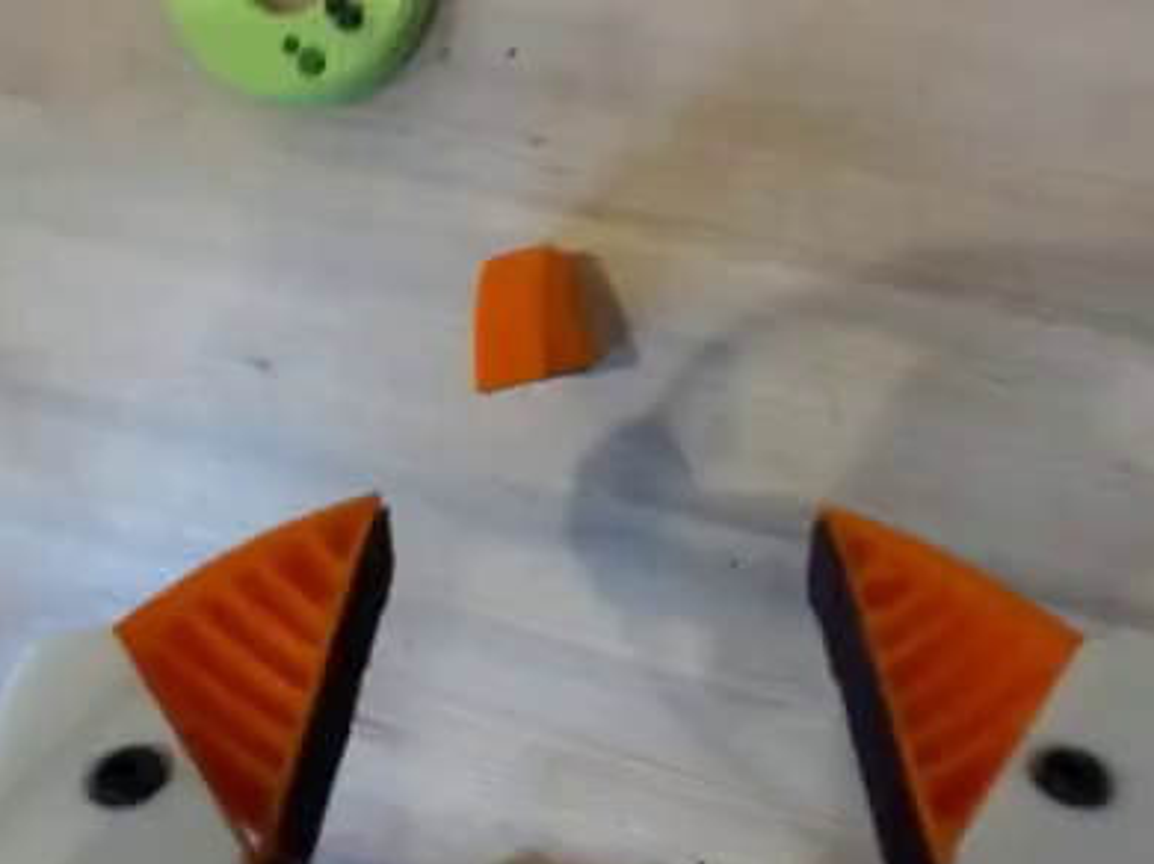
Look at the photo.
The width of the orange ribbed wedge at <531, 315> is 3.5cm.
